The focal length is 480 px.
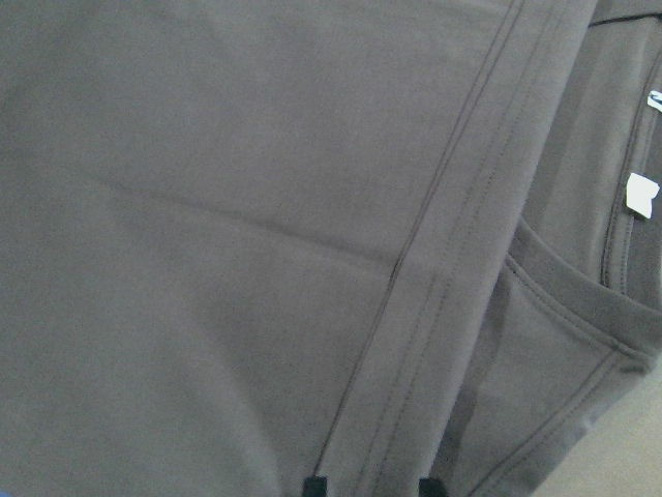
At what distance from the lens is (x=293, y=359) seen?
0.624 ft

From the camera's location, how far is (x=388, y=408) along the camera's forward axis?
17.9 cm

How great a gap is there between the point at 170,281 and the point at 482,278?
0.131 m

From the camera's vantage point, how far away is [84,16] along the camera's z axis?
249 millimetres

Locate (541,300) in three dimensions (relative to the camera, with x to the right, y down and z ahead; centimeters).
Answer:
(8.7, 2.2, 19.8)

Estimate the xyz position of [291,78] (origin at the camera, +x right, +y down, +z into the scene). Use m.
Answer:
(-0.020, -0.083, 0.236)

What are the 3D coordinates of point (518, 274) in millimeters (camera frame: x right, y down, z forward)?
(79, 12, 202)

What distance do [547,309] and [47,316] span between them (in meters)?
0.205

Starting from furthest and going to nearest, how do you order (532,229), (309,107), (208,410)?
(309,107), (532,229), (208,410)

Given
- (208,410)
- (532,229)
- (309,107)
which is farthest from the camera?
(309,107)

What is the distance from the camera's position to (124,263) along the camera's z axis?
0.203 metres

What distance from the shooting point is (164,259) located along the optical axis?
0.669 feet

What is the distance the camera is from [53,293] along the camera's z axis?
19.8 centimetres

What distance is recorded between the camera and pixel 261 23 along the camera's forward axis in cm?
24.8

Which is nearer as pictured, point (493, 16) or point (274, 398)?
point (274, 398)

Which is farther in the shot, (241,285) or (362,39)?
(362,39)

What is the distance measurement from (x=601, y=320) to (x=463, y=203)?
0.074 meters

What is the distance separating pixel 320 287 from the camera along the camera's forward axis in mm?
200

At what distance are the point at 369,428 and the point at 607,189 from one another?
15.0cm

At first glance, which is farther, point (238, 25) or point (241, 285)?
point (238, 25)

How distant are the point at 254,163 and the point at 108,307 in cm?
8.8

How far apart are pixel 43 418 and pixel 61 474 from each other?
22 millimetres

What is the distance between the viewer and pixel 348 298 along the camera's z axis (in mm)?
199
